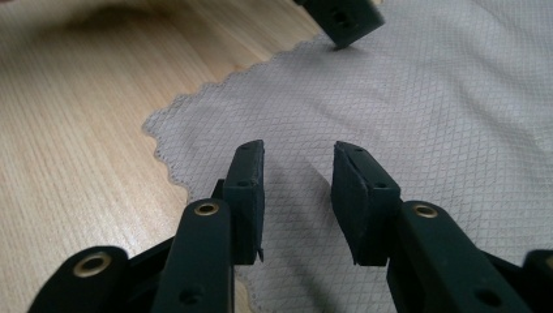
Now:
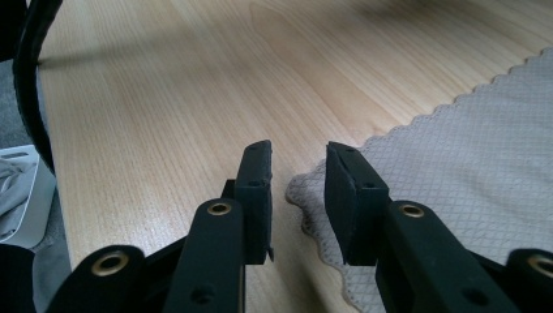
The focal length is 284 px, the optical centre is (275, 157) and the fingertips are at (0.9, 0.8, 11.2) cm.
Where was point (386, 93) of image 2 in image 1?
[253, 35]
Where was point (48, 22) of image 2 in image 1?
out of view
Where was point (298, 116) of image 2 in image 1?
[164, 61]
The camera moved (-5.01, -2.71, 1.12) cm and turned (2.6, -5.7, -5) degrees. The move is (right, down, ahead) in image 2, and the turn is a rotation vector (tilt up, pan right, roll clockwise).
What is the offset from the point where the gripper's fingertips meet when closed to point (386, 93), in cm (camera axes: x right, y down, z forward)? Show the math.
In image 1: (253, 35)
Lens distortion: small
With the camera's turn undone = (253, 35) rotated by (-2.6, 5.7, 5) degrees = (291, 50)
Parallax in x = 291 − 386 = -95 px
Pixels from centre = 291 − 275 = 16 px
Depth = (focal length × move right − pixels from centre × move ahead) ÷ parallax = (284 × (-5.01) − 16 × 1.12) ÷ (-95) = (-1422.84 − 17.92) ÷ (-95) = -1440.76 ÷ (-95) = 15.2 cm
Right of the camera = (x − centre x) × depth ÷ focal length = (386 − 275) × 15.2 ÷ 284 = 5.9 cm
Down from the camera = (y − centre y) × depth ÷ focal length = (93 − 157) × 15.2 ÷ 284 = -3.4 cm
From the fingertips = (right, down, depth) − fingertips = (5.9, -3.4, 15.2) − (0.9, 0.8, 11.2) = (5.0, -4.2, 4.0) cm
Would the fingertips close on that exact spot? no
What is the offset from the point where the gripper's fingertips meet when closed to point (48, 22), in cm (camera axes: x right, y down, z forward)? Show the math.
In image 1: out of view, so can't triangulate
Estimated depth ≈ 15.1 cm
Right of the camera = (x − centre x) × depth ÷ focal length = (48 − 275) × 15.1 ÷ 284 = -12.1 cm
Down from the camera = (y − centre y) × depth ÷ focal length = (22 − 157) × 15.1 ÷ 284 = -7.2 cm
From the fingertips = (right, down, depth) − fingertips = (-12.1, -7.2, 15.1) − (0.9, 0.8, 11.2) = (-13.0, -8.0, 3.9) cm
Would the fingertips close on that exact spot? no
